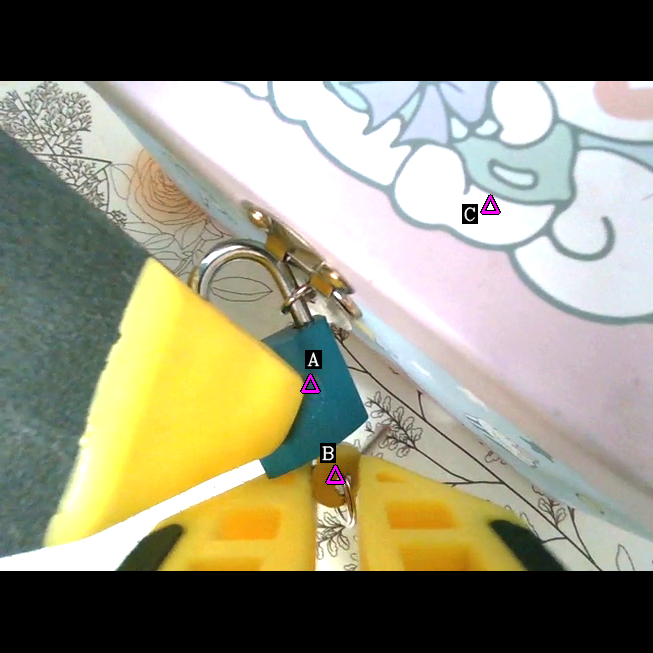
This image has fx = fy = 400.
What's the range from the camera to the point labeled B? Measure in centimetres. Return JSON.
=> {"answer_cm": 8.7}
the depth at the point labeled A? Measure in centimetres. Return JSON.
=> {"answer_cm": 7.8}
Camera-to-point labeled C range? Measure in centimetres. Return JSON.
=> {"answer_cm": 4.9}
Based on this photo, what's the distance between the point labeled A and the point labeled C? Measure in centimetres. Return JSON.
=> {"answer_cm": 4.6}
